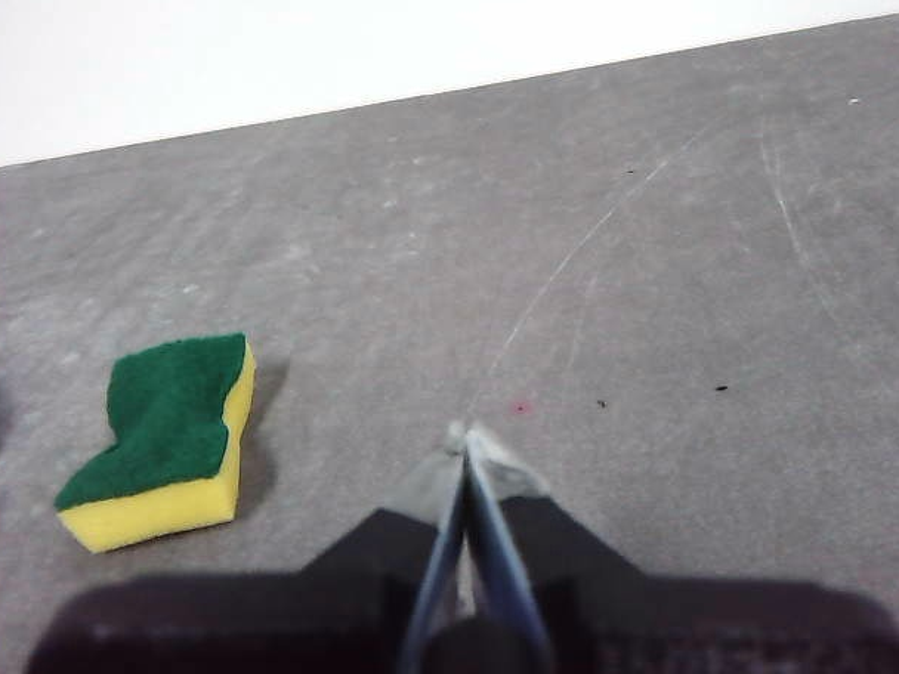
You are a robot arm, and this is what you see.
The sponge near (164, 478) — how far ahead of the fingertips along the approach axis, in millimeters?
It's 106 mm.

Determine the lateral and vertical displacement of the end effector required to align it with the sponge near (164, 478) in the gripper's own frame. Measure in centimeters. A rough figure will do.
It's 12 cm left and 8 cm down in the gripper's frame.

